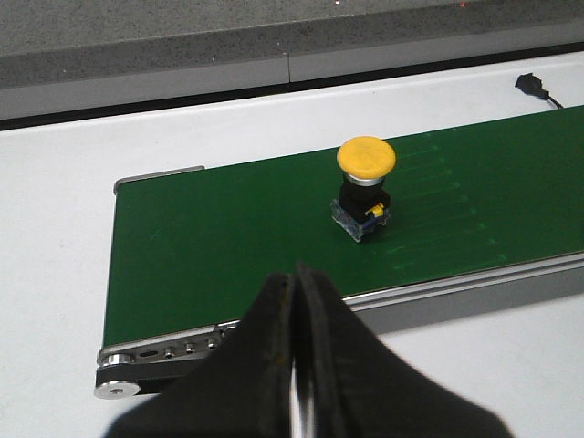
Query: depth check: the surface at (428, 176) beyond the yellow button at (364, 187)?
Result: Yes
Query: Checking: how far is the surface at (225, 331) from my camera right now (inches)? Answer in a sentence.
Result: The camera sees the surface at (225, 331) at a depth of 11.9 inches.
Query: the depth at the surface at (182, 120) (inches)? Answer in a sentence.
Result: The surface at (182, 120) is at a depth of 21.6 inches.
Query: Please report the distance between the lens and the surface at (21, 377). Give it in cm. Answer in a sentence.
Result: The z-distance from the camera to the surface at (21, 377) is 35.5 centimetres.
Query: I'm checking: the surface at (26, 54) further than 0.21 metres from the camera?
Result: Yes
